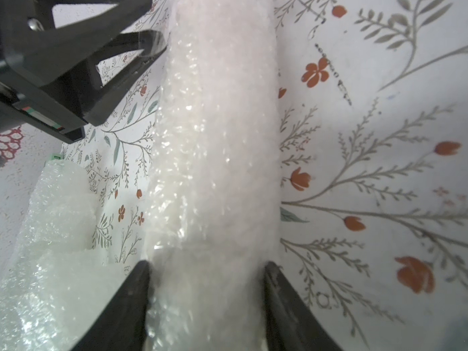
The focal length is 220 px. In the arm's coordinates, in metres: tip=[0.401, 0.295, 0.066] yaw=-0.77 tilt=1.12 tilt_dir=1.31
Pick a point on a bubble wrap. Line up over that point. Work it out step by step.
Bubble wrap: at (197, 219)
Where the gripper would land: (268, 273)
Offset right in the picture ≈ 0.006 m (as if seen from straight overhead; perspective puts the point's pixel left of the landing spot)
Offset up in the picture ≈ 0.020 m
Picture right, in the arm's axes = (cos(yaw), sin(yaw)) = (cos(-0.77), sin(-0.77)) = (0.718, -0.696)
Picture up, in the arm's axes = (-sin(yaw), cos(yaw)) = (0.696, 0.718)
Move = offset right × picture right + offset up × picture up = 0.006 × (0.718, -0.696) + 0.020 × (0.696, 0.718) = (0.018, 0.010) m
New position = tip + move = (0.401, 0.295) + (0.018, 0.010) = (0.419, 0.305) m
Distance to move = √(0.018² + 0.010²) = 0.021 m
Lined up to begin with (within 0.02 m)? 0.021 ≥ 0.02, so no
